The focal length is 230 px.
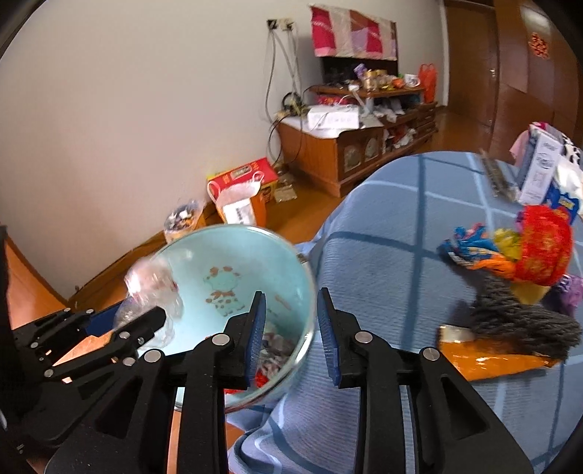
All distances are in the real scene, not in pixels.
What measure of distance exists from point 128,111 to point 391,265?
121.0 centimetres

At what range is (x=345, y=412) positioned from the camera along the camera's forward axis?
11.3 centimetres

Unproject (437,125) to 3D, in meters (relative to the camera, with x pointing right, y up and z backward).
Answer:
(1.793, 1.378, -2.145)

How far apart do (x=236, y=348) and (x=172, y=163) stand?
122.7 cm

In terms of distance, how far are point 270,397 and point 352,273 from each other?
124mm

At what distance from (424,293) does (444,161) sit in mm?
271

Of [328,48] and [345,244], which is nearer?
[345,244]

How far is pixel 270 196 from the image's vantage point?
50.08 inches

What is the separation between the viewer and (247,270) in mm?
322

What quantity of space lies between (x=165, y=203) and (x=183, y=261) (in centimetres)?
102.8

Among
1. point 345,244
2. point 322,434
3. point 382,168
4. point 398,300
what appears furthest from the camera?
point 382,168

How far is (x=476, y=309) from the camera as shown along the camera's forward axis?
0.123 m

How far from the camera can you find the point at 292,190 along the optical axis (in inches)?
53.64

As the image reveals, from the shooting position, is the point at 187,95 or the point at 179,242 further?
the point at 187,95

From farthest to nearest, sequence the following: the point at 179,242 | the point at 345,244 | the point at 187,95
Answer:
the point at 187,95, the point at 179,242, the point at 345,244

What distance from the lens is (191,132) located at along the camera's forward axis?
102.9 centimetres

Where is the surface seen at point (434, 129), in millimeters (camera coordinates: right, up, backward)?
(1392, 1044, -1732)

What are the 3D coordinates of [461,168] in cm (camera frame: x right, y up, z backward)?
(28.7, 11.7, -29.3)

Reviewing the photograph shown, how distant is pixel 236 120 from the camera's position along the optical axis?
1.138 meters

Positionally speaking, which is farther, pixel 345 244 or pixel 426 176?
pixel 426 176

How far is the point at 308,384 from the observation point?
0.143 m

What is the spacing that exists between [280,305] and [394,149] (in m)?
1.467

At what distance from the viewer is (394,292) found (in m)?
0.171
